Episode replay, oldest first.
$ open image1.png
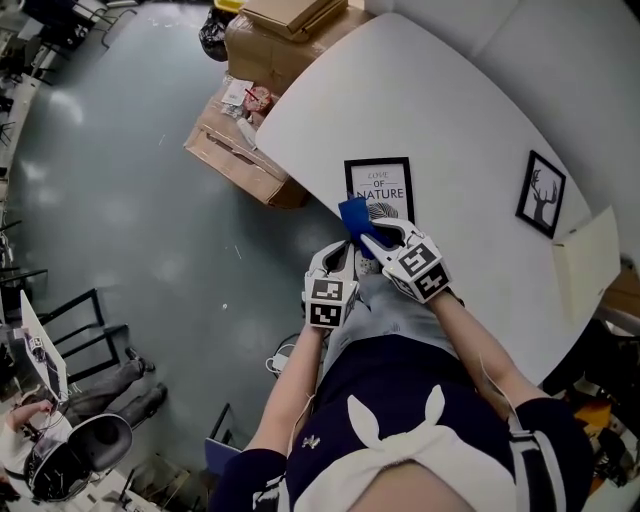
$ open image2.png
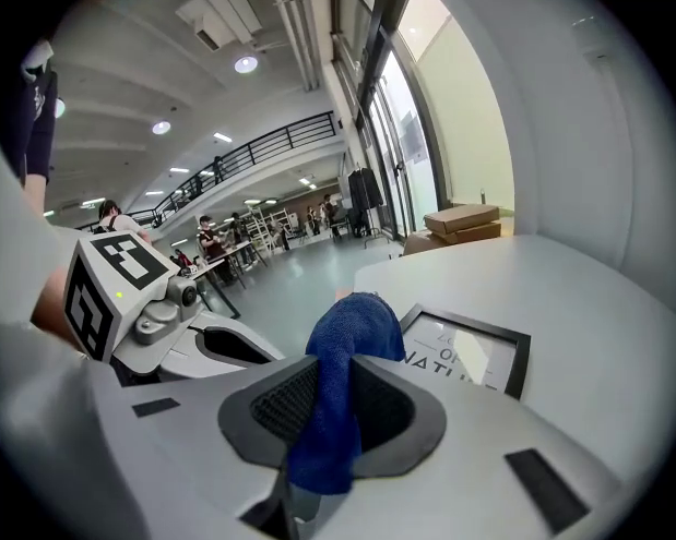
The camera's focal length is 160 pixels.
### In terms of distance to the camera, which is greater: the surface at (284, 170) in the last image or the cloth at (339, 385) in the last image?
The surface at (284, 170) in the last image

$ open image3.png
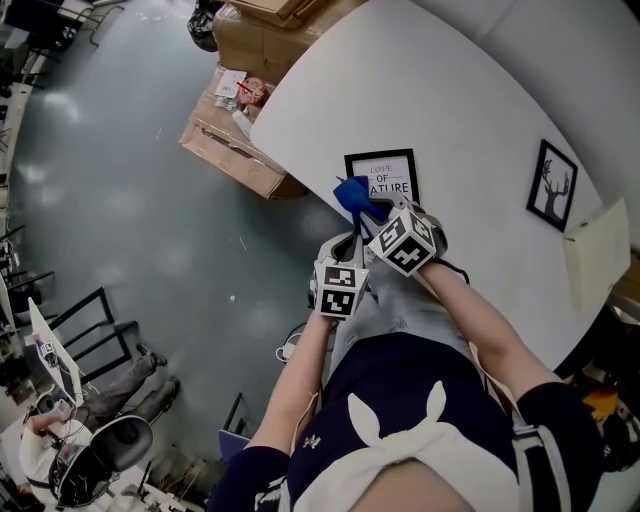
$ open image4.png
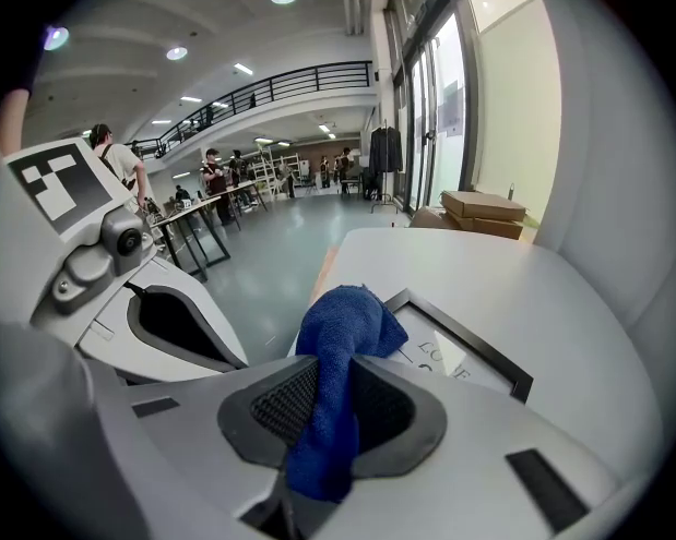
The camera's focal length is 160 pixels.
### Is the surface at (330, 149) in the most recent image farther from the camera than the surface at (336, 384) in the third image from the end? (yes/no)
Yes

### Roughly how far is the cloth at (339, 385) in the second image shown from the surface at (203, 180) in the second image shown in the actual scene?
622 centimeters

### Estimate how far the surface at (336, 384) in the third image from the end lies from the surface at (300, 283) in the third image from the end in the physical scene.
234 centimeters

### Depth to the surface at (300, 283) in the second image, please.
237 centimeters

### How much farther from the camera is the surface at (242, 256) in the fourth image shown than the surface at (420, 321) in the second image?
170 centimeters

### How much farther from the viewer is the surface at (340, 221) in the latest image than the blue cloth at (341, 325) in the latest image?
246 centimeters

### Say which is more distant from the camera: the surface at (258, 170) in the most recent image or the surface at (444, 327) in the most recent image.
The surface at (258, 170) in the most recent image

